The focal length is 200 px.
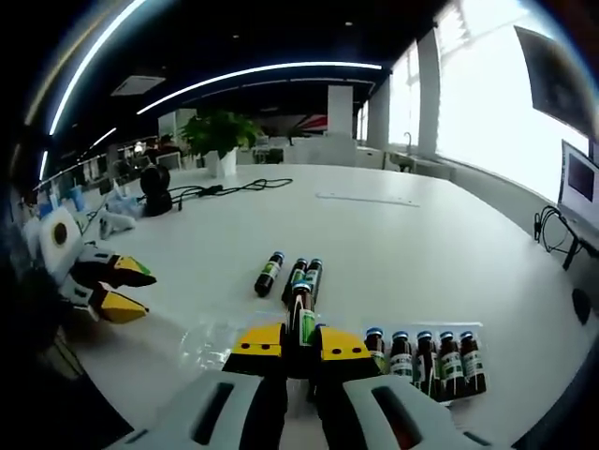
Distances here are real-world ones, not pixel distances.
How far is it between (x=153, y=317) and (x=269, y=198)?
1.363 ft

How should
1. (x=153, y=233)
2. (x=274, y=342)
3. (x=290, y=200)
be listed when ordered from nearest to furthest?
1. (x=274, y=342)
2. (x=153, y=233)
3. (x=290, y=200)

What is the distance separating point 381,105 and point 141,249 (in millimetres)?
5222

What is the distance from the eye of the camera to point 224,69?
3.158 m

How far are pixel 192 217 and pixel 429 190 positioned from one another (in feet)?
2.667

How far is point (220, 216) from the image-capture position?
0.419 meters

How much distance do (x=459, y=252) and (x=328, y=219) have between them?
26.8cm

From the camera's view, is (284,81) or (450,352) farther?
(284,81)

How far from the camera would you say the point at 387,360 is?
128 mm

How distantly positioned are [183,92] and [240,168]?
5.186 metres

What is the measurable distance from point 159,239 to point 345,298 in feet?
1.191

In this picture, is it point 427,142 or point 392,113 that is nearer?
point 427,142

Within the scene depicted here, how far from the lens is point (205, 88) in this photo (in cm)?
379.2

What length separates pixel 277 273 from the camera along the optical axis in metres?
0.232

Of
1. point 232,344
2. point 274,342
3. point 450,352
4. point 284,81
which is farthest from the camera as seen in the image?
point 284,81

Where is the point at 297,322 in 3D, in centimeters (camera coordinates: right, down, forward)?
(-0.6, 5.1, 10.0)

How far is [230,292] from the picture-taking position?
21.2 centimetres

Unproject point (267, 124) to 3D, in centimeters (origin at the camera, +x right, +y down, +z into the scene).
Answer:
(-127.8, -332.2, 547.0)

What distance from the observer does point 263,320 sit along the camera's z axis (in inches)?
7.11

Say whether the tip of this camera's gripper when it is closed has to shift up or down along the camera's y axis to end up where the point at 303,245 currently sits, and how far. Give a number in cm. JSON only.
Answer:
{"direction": "up", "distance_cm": 3.2}

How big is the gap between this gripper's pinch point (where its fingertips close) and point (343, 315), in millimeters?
71

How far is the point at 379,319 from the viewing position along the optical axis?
0.179 m

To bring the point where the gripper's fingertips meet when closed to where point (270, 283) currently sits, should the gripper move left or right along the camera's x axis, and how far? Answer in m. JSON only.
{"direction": "left", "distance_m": 0.054}

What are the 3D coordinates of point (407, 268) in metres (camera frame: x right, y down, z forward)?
(0.141, 0.054, 0.252)

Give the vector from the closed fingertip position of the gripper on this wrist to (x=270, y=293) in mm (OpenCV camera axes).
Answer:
(-53, 17, 86)

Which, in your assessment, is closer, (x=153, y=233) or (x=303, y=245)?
(x=303, y=245)

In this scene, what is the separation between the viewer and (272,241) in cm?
32.0
